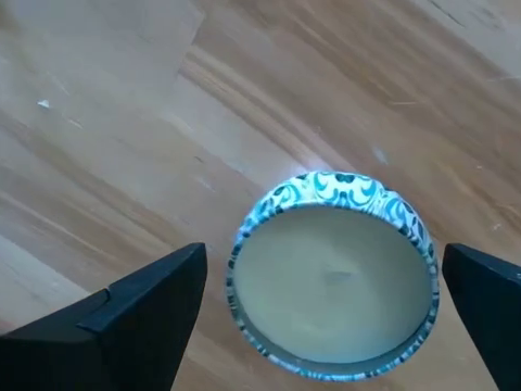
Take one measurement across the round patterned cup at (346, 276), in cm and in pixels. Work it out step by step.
Actual size ≈ 6.3 cm
Edges: (227, 276), (436, 276)
Size in pixels = 436 − 227 = 209 px
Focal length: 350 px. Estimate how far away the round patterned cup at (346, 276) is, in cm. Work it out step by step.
Distance from the camera = focal length × actual size ÷ size in pixels = 350 × 6.3 ÷ 209 = 10.6 cm
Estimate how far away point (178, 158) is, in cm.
12.9
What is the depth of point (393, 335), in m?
0.112
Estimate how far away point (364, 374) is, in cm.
11.1
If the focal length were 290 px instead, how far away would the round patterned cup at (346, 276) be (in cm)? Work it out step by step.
Distance from the camera = focal length × actual size ÷ size in pixels = 290 × 6.3 ÷ 209 = 8.7 cm
